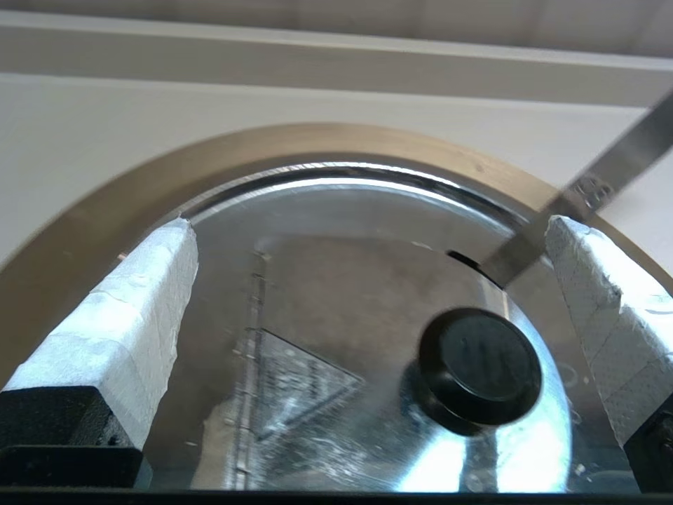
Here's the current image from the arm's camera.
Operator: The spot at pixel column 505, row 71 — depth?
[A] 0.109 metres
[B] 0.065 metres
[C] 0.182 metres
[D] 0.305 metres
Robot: D
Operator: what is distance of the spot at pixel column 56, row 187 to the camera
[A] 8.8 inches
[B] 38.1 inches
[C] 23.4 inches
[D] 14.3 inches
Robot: A
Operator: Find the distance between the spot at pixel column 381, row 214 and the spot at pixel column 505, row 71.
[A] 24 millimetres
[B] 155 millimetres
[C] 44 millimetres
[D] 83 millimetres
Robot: B
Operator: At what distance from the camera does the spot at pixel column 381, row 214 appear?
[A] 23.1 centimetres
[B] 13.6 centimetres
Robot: A
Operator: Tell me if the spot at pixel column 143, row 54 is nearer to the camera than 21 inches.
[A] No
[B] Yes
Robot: B
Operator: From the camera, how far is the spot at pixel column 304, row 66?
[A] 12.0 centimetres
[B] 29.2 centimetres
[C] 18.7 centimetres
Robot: B
